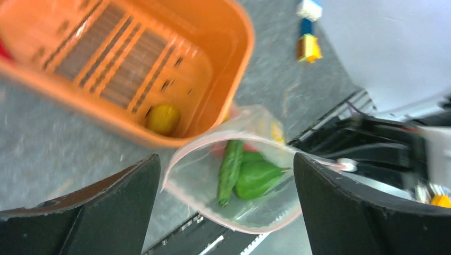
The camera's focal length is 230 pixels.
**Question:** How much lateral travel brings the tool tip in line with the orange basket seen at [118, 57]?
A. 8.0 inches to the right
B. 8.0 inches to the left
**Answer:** B. 8.0 inches to the left

